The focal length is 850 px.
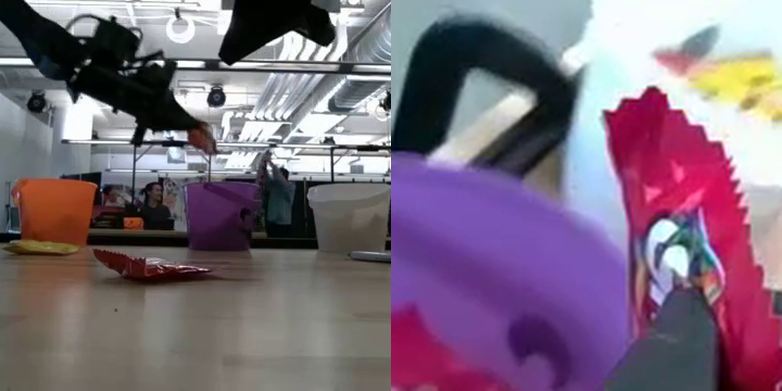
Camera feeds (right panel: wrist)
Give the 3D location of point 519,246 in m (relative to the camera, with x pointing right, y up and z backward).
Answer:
(-0.021, -0.016, -0.277)

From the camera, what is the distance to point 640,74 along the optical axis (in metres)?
0.352

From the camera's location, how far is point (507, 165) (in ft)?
1.428

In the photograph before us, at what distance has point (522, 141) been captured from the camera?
1.473 feet

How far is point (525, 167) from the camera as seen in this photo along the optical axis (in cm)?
44.4

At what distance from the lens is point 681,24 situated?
0.461 m

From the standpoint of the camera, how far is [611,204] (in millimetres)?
405

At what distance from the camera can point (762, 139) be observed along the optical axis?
1.143 ft

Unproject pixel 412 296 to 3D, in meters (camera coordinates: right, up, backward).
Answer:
(-0.057, -0.033, -0.287)

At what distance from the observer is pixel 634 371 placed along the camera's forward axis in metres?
0.079

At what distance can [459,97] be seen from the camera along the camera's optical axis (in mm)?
490
